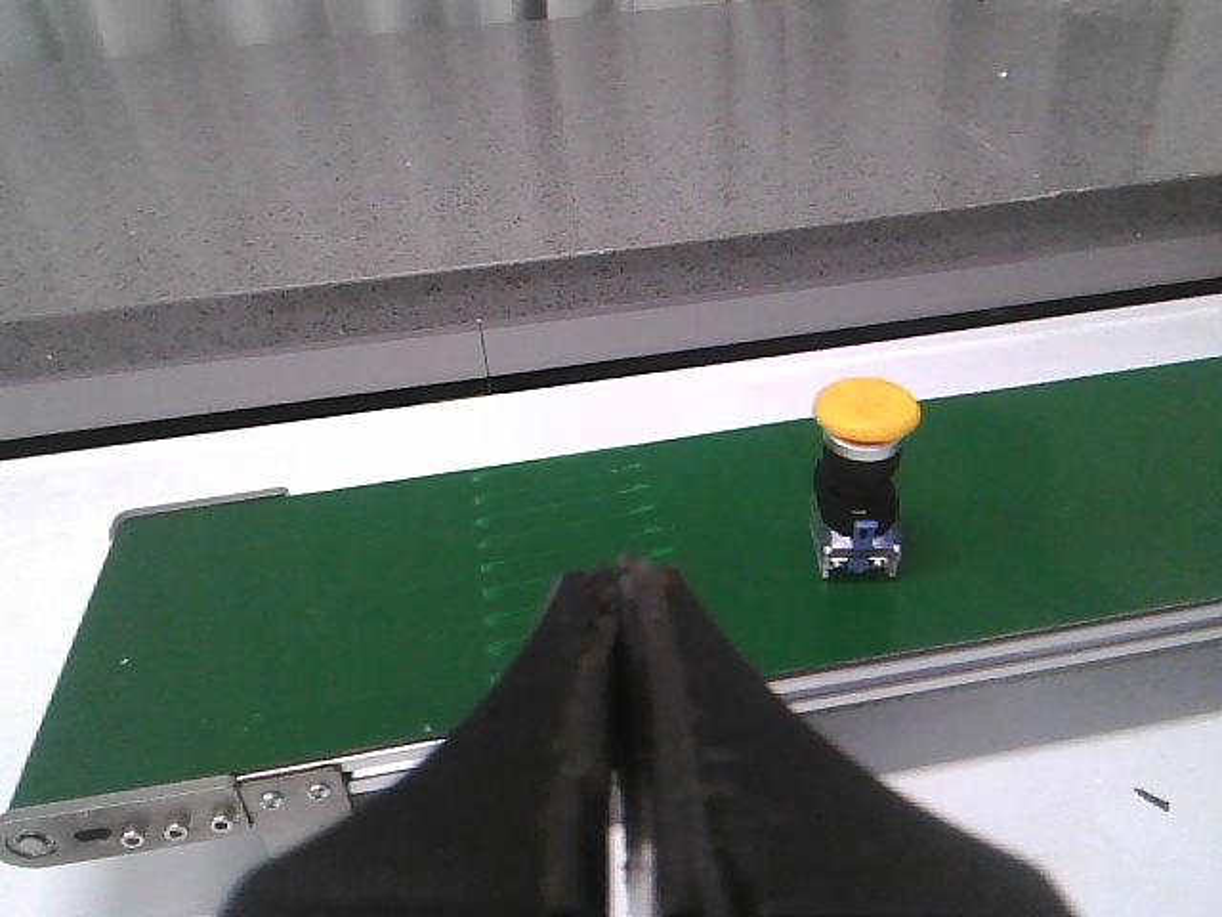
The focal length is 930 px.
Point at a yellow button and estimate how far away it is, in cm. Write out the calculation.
Position in the image: (871, 411)
Endpoints: (814, 411), (919, 411)
Span in the image = 919 - 814 = 105 px
Physical span ~ 3.6 cm
Distance from the camera = focal length * physical span / span in the image = 930 * 3.6 / 105 = 31.9 cm
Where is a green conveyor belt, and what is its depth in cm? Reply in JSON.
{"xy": [291, 629], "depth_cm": 37.2}
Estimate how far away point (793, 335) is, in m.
0.64
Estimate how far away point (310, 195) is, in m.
0.67
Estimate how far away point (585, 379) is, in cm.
63.6
